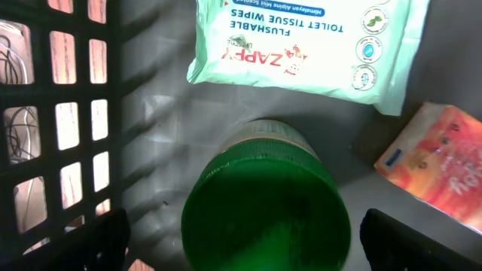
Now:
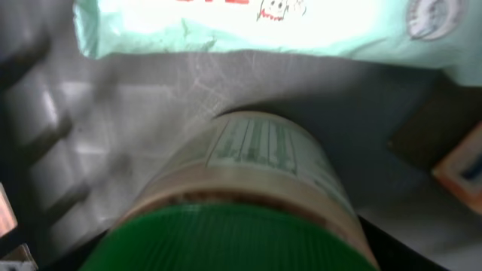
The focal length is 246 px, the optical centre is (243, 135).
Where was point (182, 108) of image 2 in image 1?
[228, 116]
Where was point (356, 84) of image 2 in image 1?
[331, 111]
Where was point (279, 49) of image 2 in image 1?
[292, 88]
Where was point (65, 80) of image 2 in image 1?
[158, 94]
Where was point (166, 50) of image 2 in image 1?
[232, 82]
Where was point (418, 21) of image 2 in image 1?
[356, 81]
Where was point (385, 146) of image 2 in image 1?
[348, 148]
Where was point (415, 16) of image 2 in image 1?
[354, 79]
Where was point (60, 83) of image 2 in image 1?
[155, 96]
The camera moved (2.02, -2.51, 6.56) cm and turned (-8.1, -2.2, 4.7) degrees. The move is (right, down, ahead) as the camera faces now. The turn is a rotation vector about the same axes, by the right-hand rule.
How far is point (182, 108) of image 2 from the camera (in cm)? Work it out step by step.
Same point in image 1: (228, 116)
Lens distortion: small
Corrected for the turn = (228, 116) rotated by (8.1, 2.2, -4.7) degrees = (234, 81)
Shift in x = 234 - 182 = 52 px
Pixels from centre = 234 - 243 = -9 px
Depth = (focal length * move right - pixels from centre * move ahead) / shift = (246 * 2.02 - (-9) * 6.56) / 52 = (496.92 - (-59.04)) / 52 = 555.96 / 52 = 10.7 cm
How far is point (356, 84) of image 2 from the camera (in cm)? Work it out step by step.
Same point in image 1: (331, 111)
Lens distortion: small
Corrected for the turn = (331, 111) rotated by (8.1, 2.2, -4.7) degrees = (340, 67)
Shift in y = 67 - 84 = -17 px
Pixels from centre = 67 - 135 = -68 px
Depth = (focal length * move down - pixels from centre * move ahead) / shift = (246 * (-2.51) - (-68) * 6.56) / (-17) = (-617.46 - (-446.08)) / (-17) = -171.38 / (-17) = 10.1 cm
